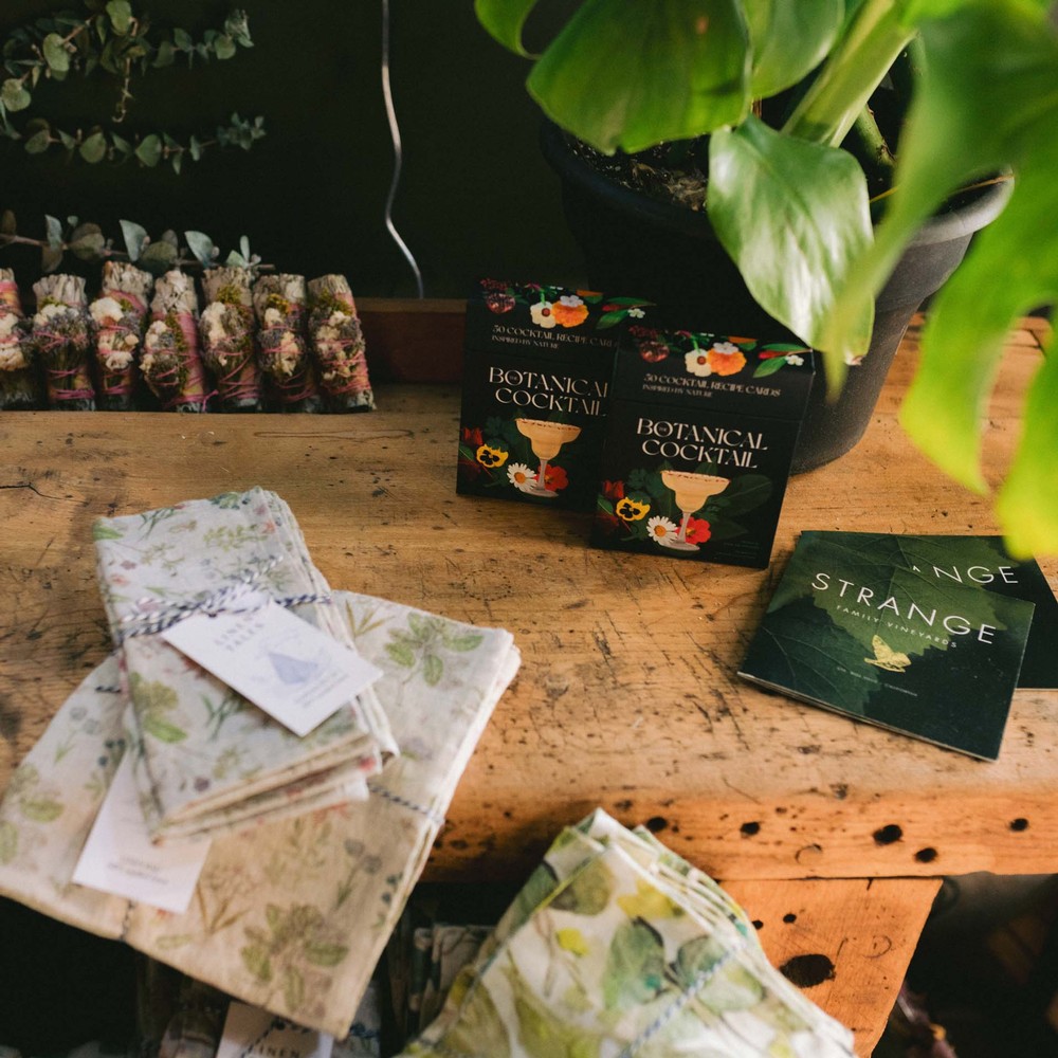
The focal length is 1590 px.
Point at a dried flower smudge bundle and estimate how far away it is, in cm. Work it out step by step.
Pixel: (119, 331)
Edge pixels: (112, 411), (125, 261)
Apparent span = √((125 - 112)² + (411 - 261)²) = 151 px
Actual span ≈ 8.8 cm
Depth = focal length × actual span / apparent span = 1590 × 8.8 / 151 = 92.7 cm
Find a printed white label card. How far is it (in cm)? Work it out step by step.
Pixel: (275, 661)
Edge pixels: (171, 625), (360, 691)
Apparent span = √((360 - 171)² + (691 - 625)²) = 200 px
Actual span ≈ 9.0 cm
Depth = focal length × actual span / apparent span = 1590 × 9.0 / 200 = 71.5 cm
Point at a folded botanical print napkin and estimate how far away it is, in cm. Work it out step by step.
Pixel: (198, 708)
Edge pixels: (172, 508), (265, 816)
Apparent span = √((265 - 172)² + (816 - 508)²) = 322 px
Actual span ≈ 14.3 cm
Depth = focal length × actual span / apparent span = 1590 × 14.3 / 322 = 70.6 cm
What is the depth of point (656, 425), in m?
0.806
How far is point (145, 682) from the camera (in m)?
0.711
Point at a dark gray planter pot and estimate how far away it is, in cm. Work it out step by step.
Pixel: (722, 292)
Edge pixels: (566, 219), (906, 327)
Apparent span = √((906 - 566)² + (327 - 219)²) = 357 px
Actual span ≈ 18.3 cm
Depth = focal length × actual span / apparent span = 1590 × 18.3 / 357 = 81.5 cm
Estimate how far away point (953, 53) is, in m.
0.589
